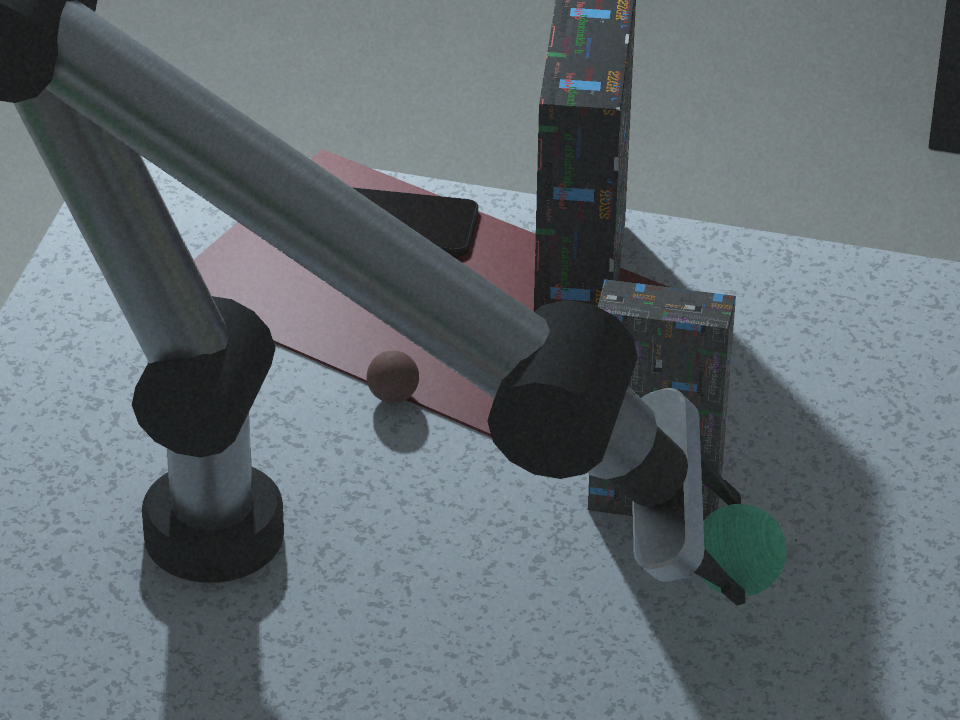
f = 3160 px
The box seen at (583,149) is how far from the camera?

Approx. 232 cm.

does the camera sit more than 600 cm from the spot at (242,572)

No.

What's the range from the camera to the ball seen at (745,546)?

Approx. 213 cm.

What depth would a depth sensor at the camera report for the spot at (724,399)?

Approx. 223 cm.

